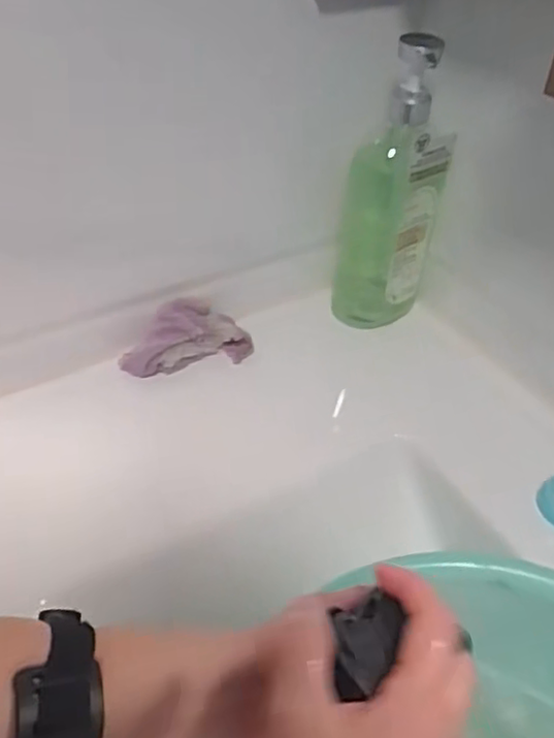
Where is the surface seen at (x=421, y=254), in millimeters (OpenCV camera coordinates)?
(143, -114, 645)

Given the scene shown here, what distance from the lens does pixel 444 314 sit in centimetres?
66.6

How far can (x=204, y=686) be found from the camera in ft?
1.060

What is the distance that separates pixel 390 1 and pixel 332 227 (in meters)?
0.210

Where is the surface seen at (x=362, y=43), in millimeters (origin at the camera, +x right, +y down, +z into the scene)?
(73, -278, 551)

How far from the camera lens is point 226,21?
49.4cm

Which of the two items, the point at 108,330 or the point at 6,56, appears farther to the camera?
the point at 108,330

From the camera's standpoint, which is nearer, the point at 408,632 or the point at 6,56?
the point at 408,632

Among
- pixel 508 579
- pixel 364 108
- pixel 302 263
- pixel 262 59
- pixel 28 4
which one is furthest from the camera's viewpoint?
pixel 302 263

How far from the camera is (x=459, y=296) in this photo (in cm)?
65.3

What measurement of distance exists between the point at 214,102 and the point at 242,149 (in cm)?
5.4

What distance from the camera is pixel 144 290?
0.609 meters

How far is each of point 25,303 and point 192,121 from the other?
8.10 inches

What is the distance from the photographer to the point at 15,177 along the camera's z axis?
1.602ft

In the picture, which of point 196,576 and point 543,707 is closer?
point 543,707

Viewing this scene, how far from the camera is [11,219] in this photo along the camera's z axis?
504mm

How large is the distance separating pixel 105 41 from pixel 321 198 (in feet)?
0.822

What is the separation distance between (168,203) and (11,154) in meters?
0.151

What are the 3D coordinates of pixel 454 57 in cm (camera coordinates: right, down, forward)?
(14.8, -26.0, 53.4)

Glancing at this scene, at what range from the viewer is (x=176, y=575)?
1.878ft

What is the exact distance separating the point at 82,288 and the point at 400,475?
312mm

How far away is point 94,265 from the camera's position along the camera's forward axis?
57.1 cm

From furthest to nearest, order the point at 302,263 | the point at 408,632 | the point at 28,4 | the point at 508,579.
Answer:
the point at 302,263 → the point at 508,579 → the point at 28,4 → the point at 408,632
